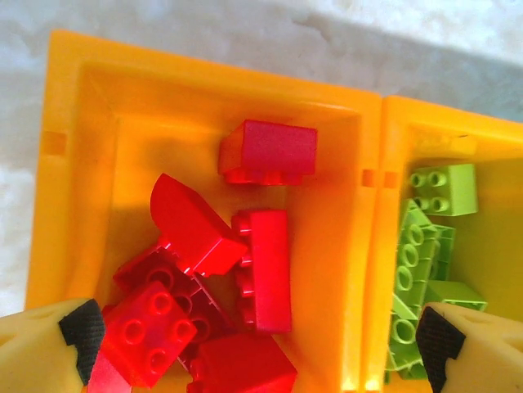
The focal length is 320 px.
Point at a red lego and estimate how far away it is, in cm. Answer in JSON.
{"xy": [264, 153], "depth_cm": 13.0}
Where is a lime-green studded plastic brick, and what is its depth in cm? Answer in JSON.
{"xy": [444, 188], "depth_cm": 20.0}
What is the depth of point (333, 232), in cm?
13.9
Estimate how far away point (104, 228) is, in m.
0.159
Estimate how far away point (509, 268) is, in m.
0.183
